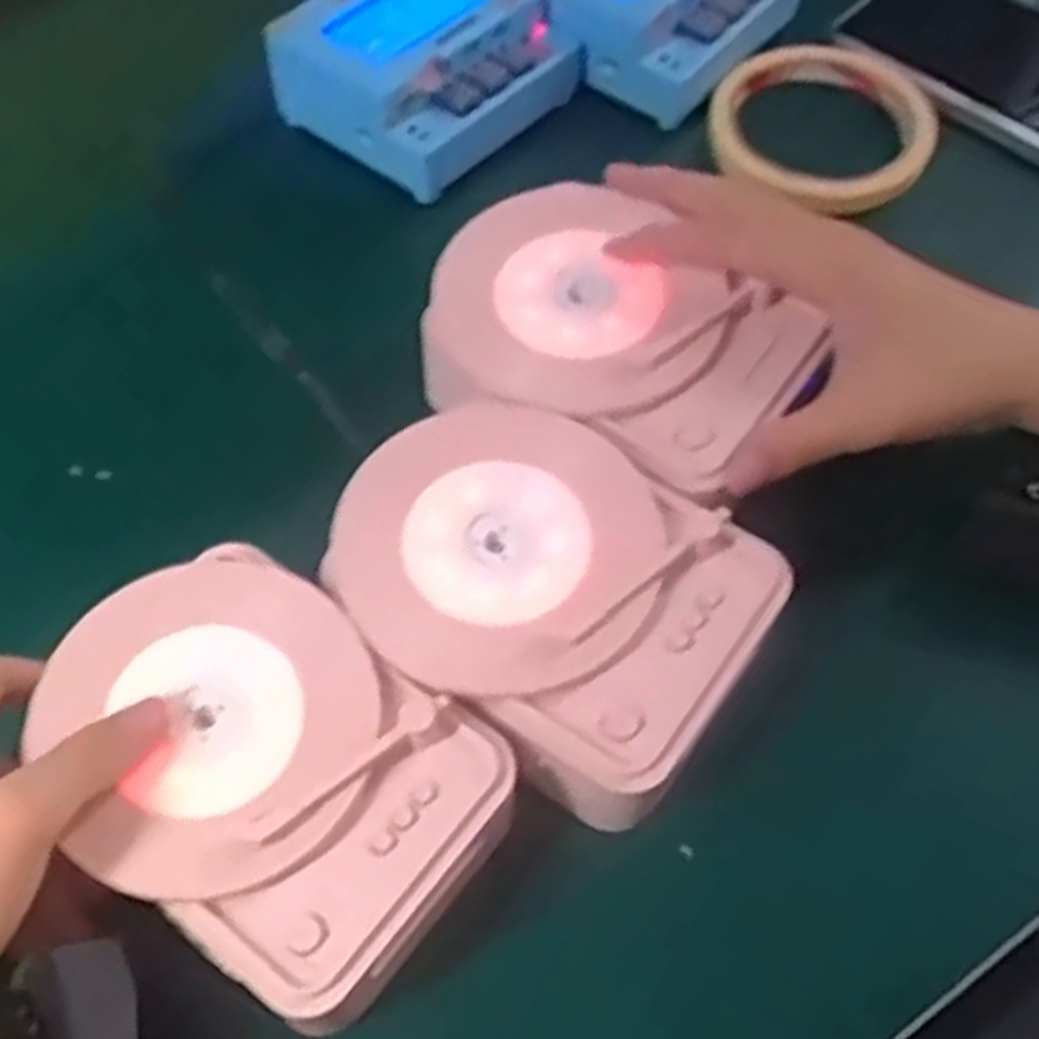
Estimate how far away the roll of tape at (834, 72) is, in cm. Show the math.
Endpoints: (707, 130), (941, 130)
Real span ≈ 10.4 cm
Span in pixels = 941 − 707 = 234 px
Focal length ≈ 1110 px
Depth = focal length × real span / span in pixels = 1110 × 10.4 / 234 = 49.3 cm
